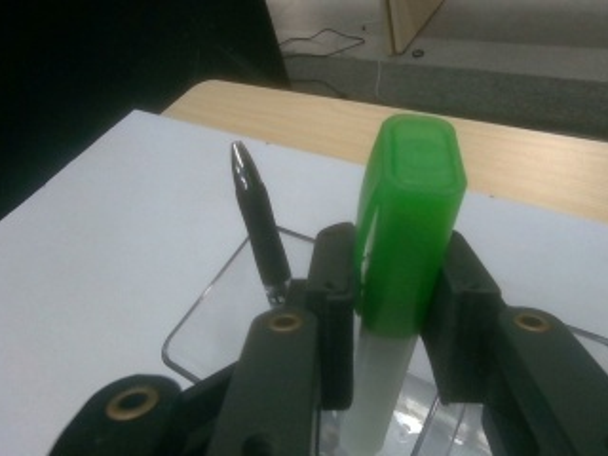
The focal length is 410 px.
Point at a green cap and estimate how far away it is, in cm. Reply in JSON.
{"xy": [415, 181], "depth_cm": 7.1}
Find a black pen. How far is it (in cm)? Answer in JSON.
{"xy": [249, 189], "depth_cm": 14.3}
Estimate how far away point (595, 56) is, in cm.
144.9
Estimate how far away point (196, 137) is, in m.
0.400
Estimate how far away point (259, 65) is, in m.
1.382
